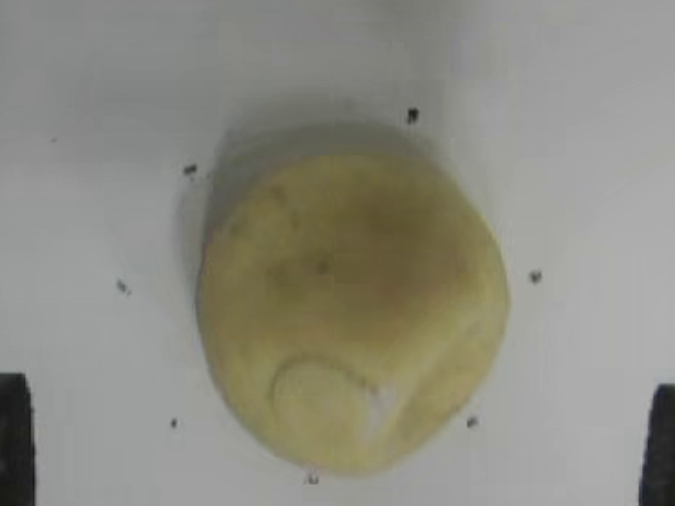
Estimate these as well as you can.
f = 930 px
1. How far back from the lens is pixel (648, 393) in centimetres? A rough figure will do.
approx. 20 centimetres
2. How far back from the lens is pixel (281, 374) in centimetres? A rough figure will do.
approx. 16 centimetres
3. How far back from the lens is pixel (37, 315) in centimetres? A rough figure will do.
approx. 20 centimetres
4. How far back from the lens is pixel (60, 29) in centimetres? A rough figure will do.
approx. 18 centimetres
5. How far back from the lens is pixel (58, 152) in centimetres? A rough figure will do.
approx. 19 centimetres
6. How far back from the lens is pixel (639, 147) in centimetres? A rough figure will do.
approx. 19 centimetres
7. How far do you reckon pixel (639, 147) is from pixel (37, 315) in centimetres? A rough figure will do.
approx. 13 centimetres
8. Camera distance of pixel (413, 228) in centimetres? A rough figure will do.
approx. 17 centimetres
